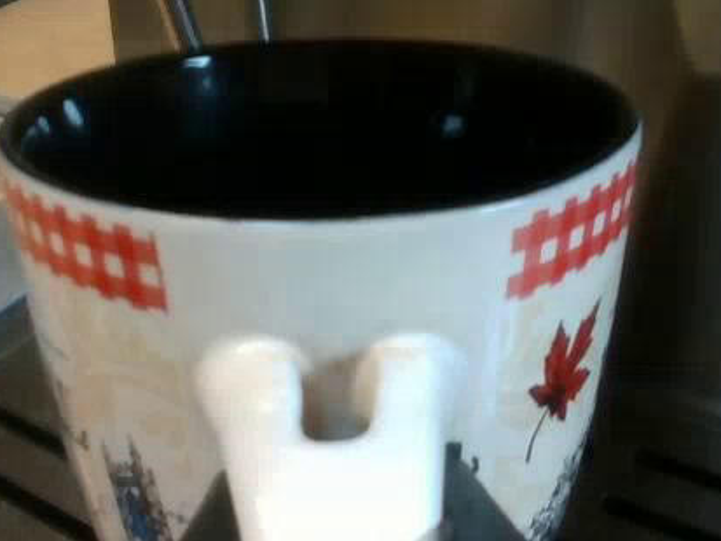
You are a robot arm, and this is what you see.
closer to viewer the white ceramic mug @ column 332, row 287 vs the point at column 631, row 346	the white ceramic mug @ column 332, row 287
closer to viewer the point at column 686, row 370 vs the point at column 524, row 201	the point at column 524, row 201
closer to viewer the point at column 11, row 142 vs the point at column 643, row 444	the point at column 11, row 142
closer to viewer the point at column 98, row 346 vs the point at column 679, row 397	the point at column 98, row 346
